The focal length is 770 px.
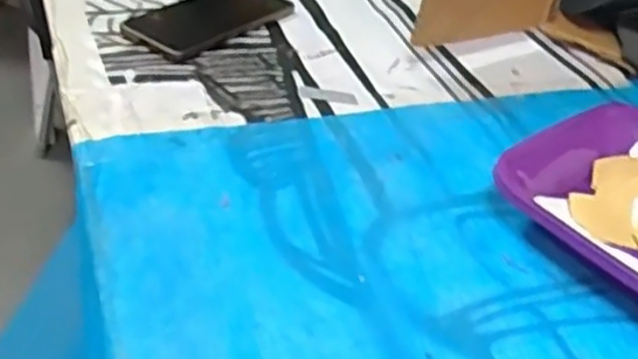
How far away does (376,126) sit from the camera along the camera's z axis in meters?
0.606

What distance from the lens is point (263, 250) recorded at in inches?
18.91

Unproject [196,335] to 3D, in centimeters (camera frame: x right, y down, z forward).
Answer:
(-6.7, 8.3, 42.1)

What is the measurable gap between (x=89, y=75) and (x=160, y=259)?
0.218 meters

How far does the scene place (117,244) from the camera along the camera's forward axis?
463mm

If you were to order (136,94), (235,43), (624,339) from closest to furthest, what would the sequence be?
(624,339) < (136,94) < (235,43)

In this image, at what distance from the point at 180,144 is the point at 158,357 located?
7.42 inches

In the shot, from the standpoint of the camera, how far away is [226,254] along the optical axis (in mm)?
471

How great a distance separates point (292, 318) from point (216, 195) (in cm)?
10.7

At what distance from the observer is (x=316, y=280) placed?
471mm

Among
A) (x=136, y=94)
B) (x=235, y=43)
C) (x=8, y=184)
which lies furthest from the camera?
(x=8, y=184)

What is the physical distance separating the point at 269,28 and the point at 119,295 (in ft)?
1.153

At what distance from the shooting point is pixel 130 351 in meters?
0.401

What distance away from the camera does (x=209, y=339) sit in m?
0.420

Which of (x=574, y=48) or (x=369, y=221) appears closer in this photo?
(x=369, y=221)

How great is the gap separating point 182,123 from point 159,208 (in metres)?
0.100

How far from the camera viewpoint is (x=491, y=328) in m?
0.463

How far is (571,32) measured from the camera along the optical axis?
0.782 metres

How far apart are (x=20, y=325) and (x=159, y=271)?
0.209 m

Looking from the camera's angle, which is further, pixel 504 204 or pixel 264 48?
pixel 264 48

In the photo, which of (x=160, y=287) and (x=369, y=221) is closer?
(x=160, y=287)

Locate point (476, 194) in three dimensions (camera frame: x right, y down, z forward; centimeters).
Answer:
(10.7, 0.9, 55.0)

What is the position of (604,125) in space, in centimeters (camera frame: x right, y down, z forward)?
(21.0, -4.1, 59.4)
